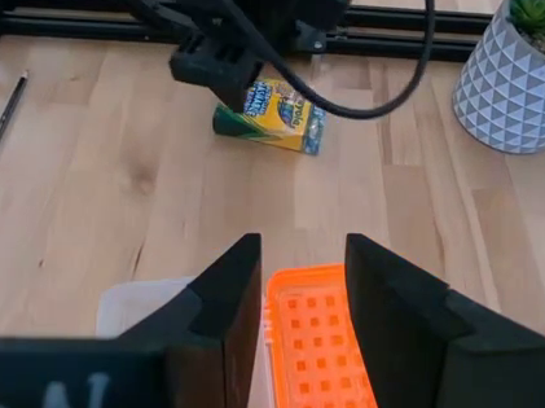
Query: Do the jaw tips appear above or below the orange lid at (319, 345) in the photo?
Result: above
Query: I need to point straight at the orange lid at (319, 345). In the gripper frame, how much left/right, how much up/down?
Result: right 3.6 centimeters, down 18.6 centimeters
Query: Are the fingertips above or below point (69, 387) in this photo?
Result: above
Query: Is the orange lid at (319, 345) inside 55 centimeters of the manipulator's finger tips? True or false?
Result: true
